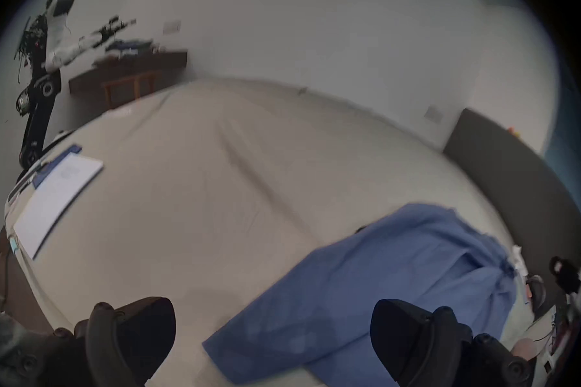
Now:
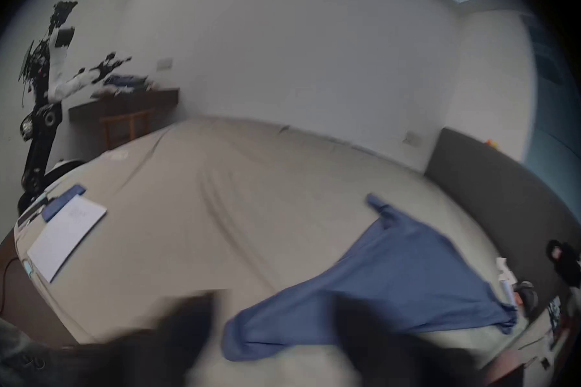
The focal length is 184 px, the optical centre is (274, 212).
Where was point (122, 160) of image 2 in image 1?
[125, 118]
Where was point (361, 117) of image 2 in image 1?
[383, 86]
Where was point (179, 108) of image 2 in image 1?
[188, 69]
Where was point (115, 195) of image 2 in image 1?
[115, 153]
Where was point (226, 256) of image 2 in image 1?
[259, 221]
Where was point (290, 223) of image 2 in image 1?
[329, 183]
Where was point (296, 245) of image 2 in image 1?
[341, 210]
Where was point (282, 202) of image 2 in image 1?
[317, 161]
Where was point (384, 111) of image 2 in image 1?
[406, 82]
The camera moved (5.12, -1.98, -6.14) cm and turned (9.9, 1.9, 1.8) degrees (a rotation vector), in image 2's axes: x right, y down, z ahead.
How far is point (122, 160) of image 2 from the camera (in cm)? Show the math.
Same point in image 1: (125, 118)
Lens distortion: too large to triangulate
Estimated depth ≈ 44.7 cm
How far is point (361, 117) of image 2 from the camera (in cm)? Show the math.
Same point in image 1: (383, 86)
Lens distortion: too large to triangulate
Estimated depth ≈ 118.4 cm
